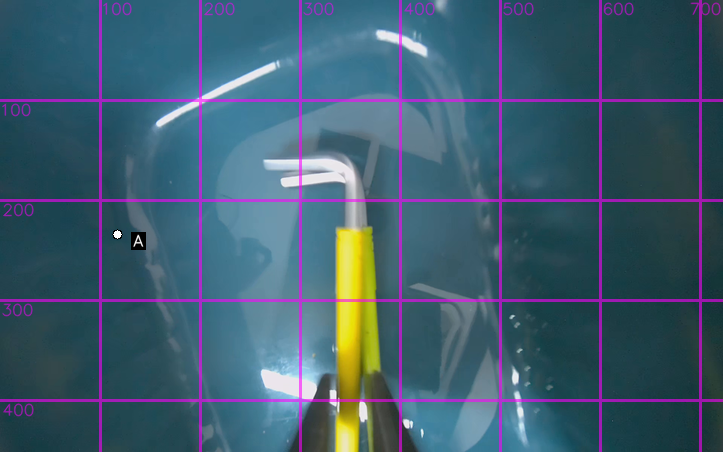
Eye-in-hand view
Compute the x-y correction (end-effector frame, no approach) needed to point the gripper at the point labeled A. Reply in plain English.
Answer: Go 9.4 cm to the left and 4.3 cm up.
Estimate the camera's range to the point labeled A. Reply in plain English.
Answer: 10.1 cm from the camera.
